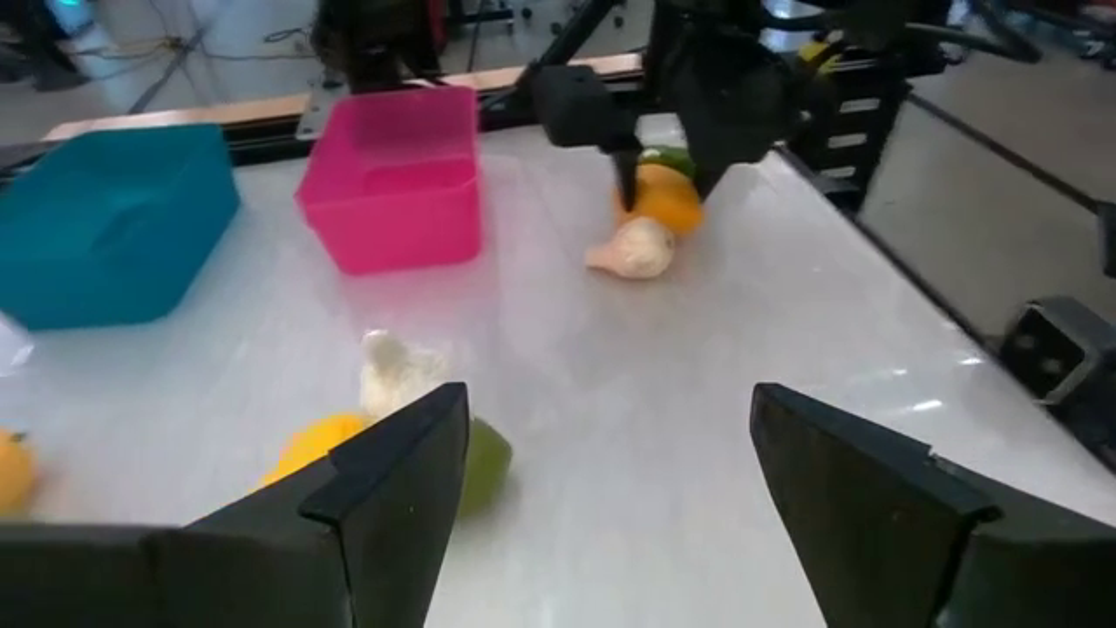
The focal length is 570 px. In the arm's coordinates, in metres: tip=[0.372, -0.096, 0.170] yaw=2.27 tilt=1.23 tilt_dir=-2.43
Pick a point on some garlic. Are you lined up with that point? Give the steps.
Garlic: pixel (632, 253)
Where the gripper would land if lowered straight down: below the picture
Offset right in the picture ≈ 0.031 m
Offset up in the picture ≈ 0.246 m
Picture right, in the arm's axes = (cos(yaw), sin(yaw)) = (cos(2.27), sin(2.27)) = (-0.644, 0.765)
Picture up, in the arm's axes = (-sin(yaw), cos(yaw)) = (-0.765, -0.644)
Move = offset right × picture right + offset up × picture up = 0.031 × (-0.644, 0.765) + 0.246 × (-0.765, -0.644) = (-0.208, -0.135) m
New position = tip + move = (0.372, -0.096) + (-0.208, -0.135) = (0.164, -0.231) m
Length of the move = √((-0.208)² + (-0.135)²) = 0.248 m
Lined up (within 0.02 m)? 0.248 ≥ 0.02, so no
